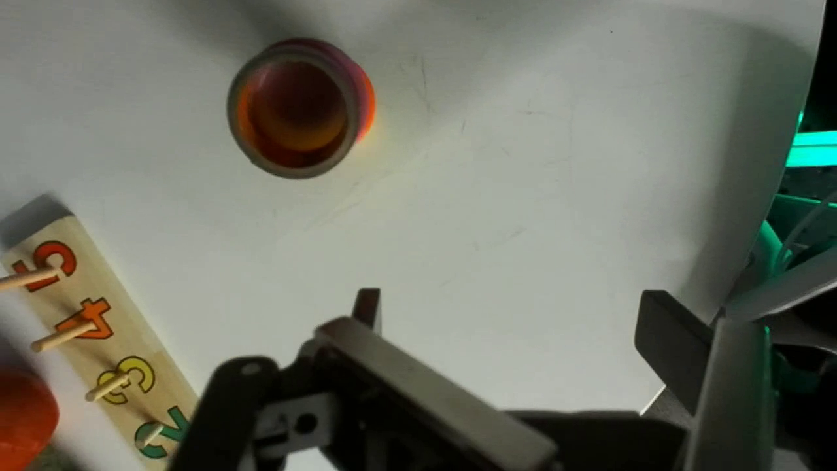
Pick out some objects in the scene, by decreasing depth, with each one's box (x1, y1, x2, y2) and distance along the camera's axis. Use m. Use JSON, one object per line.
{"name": "wooden number peg board", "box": [2, 216, 197, 470], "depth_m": 0.317}
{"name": "orange cup", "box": [228, 39, 375, 178], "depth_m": 0.204}

